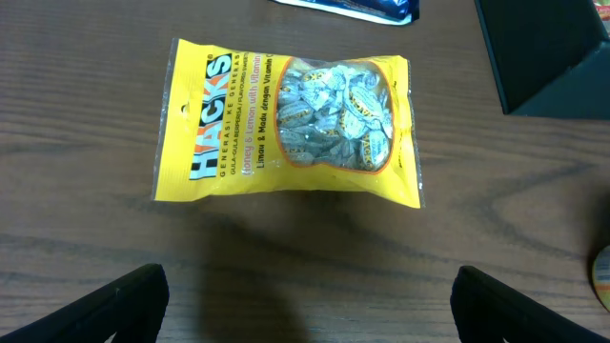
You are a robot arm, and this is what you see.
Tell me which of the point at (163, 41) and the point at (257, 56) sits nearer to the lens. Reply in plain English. The point at (257, 56) is closer to the camera.
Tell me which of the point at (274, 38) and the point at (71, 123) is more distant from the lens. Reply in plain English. That's the point at (274, 38).
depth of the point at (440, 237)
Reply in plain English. Around 20.6 cm.
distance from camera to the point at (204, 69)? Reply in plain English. 21.1 cm, roughly.
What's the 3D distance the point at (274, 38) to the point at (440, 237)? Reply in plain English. Approximately 19.7 cm.
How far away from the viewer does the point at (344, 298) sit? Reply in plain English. Looks like 18.7 cm.
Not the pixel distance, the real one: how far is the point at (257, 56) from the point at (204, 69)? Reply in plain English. The distance is about 3.9 cm.
